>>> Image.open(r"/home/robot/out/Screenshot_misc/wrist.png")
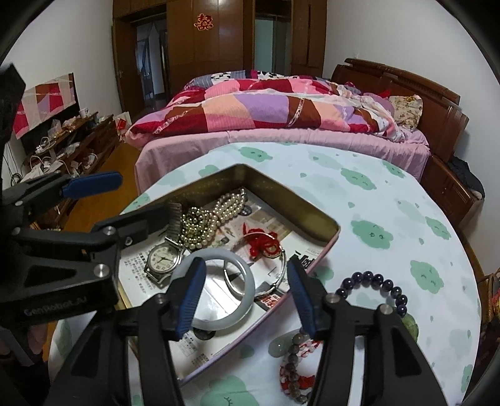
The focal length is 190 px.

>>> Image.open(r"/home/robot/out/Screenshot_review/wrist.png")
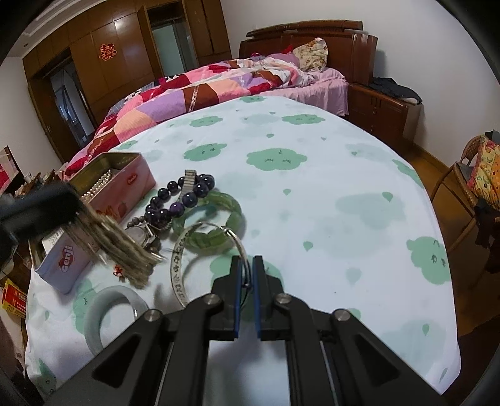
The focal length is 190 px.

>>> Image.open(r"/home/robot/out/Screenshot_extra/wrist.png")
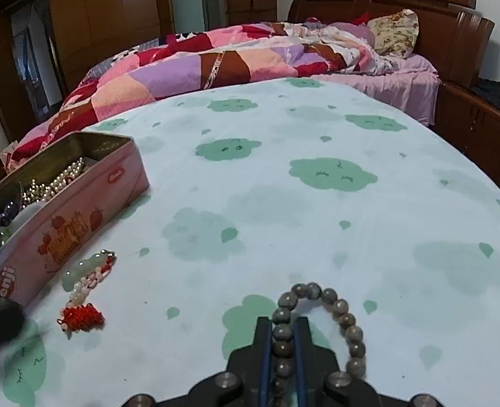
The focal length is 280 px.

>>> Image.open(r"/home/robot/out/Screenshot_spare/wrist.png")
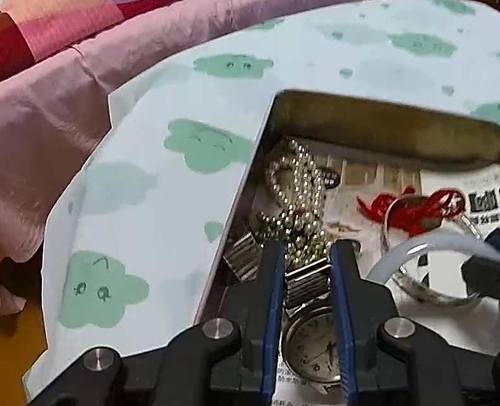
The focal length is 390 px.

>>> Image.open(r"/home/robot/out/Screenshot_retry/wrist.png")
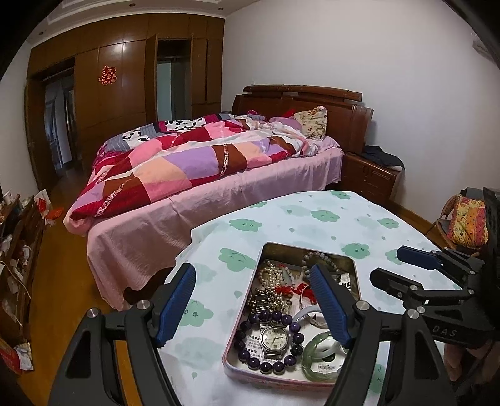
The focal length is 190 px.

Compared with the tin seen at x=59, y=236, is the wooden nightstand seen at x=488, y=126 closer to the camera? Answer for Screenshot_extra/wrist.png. no
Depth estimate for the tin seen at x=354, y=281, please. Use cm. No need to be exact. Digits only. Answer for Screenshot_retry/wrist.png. 24
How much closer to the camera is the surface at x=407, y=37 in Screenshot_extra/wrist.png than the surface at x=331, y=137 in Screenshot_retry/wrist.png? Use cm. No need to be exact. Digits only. 44
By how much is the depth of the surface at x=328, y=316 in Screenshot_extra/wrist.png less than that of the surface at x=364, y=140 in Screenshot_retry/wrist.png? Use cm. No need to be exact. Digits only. 134
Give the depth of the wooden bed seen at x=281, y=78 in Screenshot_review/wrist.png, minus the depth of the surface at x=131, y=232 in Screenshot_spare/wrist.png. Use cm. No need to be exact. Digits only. 78
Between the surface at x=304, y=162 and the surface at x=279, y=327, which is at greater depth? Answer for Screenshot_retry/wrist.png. surface at x=304, y=162
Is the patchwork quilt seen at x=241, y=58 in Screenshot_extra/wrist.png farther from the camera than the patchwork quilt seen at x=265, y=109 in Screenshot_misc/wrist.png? yes
